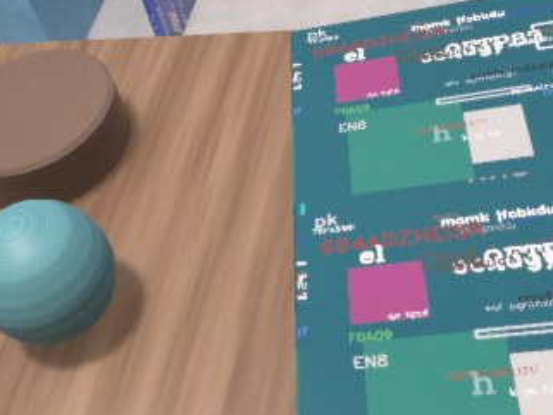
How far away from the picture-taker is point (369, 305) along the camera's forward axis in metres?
0.18

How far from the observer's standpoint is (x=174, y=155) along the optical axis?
26.4 centimetres

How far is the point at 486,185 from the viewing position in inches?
7.72

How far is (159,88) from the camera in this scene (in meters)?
0.29

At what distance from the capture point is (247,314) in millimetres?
217

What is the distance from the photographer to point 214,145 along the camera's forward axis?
264mm

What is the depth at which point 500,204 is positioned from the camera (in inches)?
7.55

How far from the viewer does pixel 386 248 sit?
0.621ft

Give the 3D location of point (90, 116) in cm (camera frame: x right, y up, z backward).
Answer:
(-5.9, 2.9, -25.4)
